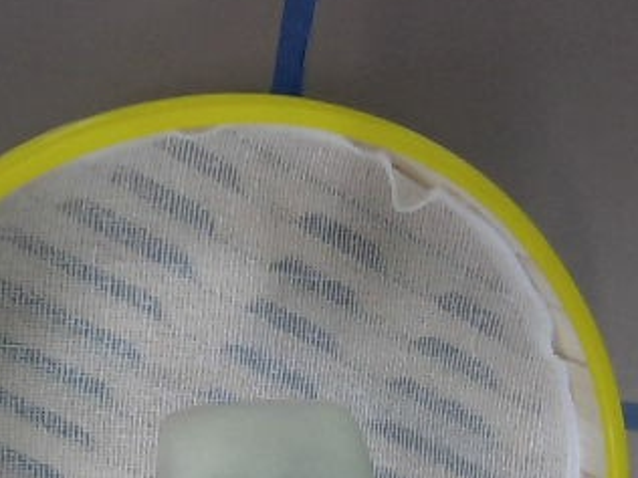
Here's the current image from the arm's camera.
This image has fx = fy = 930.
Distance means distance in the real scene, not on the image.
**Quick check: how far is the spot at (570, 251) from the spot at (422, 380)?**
Looks like 78 millimeters.

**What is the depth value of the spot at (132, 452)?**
About 258 millimeters from the camera.

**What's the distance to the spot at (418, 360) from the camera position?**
Looks like 278 millimeters.

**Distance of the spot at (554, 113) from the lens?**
Depth: 319 millimeters.

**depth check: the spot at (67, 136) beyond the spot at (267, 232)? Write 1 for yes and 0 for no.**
0

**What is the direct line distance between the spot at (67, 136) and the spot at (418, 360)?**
124 millimeters or so.

